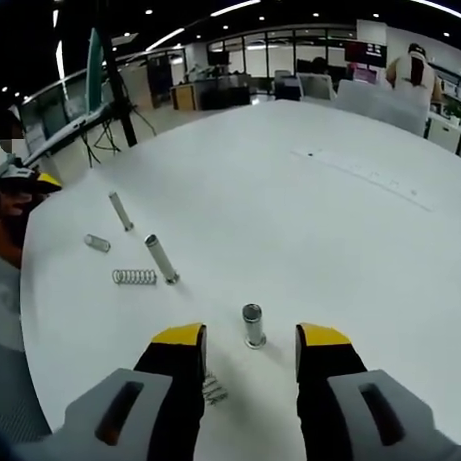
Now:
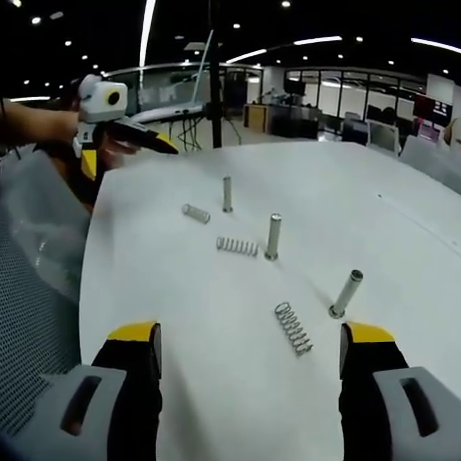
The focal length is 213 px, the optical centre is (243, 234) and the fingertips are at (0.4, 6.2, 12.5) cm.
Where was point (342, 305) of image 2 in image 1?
[256, 336]
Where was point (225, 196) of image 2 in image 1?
[119, 214]
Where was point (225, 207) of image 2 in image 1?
[125, 225]
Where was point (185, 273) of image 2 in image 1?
[91, 322]
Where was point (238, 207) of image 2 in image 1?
[141, 219]
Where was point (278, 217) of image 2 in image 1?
[154, 240]
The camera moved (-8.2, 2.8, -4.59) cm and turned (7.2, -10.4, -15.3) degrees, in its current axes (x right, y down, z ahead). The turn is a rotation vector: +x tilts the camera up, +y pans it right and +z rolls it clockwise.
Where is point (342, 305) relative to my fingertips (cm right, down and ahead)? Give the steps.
Same point in image 1: (256, 336)
Lens distortion: too large to triangulate
Estimated depth ~ 17.4 cm
Right of the camera ~ 9.1 cm
Down from the camera ~ 6.6 cm
From the fingertips = (right, down, depth) - fingertips = (9.1, 6.6, 17.4) - (0.4, 6.2, 12.5) = (8.7, 0.4, 4.9) cm
Between the fingers? no
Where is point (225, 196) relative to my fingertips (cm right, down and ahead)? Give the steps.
Same point in image 1: (119, 214)
Lens distortion: too large to triangulate
Estimated depth ~ 32.2 cm
Right of the camera = (x - centre x) * depth / focal length = (225 - 243) * 32.2 / 213 = -2.7 cm
Down from the camera = (y - centre y) * depth / focal length = (196 - 234) * 32.2 / 213 = -5.7 cm
From the fingertips = (right, down, depth) - fingertips = (-2.7, -5.7, 32.2) - (0.4, 6.2, 12.5) = (-3.1, -11.9, 19.7) cm
Between the fingers? no
